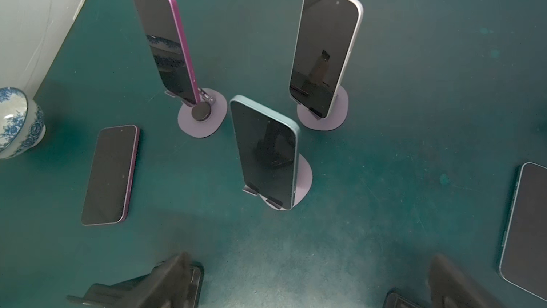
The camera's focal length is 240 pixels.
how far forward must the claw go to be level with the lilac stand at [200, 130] around 30.8 centimeters
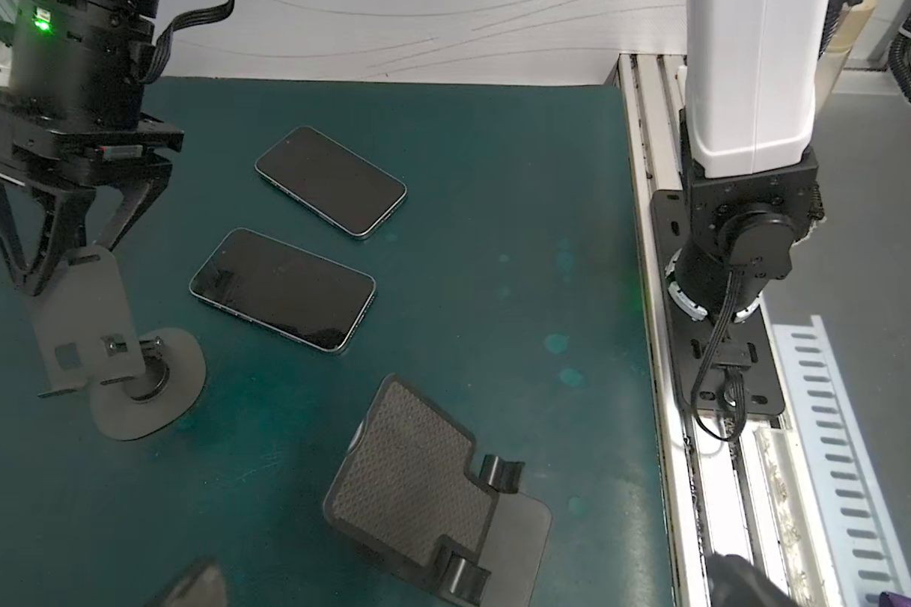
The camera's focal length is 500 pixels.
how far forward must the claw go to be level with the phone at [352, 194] around 39.6 centimeters
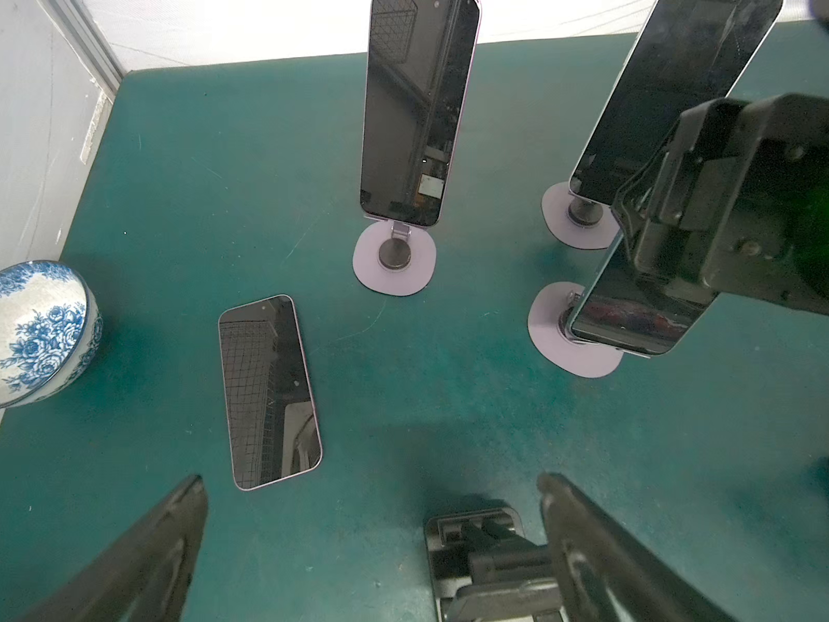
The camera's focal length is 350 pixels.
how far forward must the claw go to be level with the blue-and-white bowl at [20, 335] around 20.6 centimeters
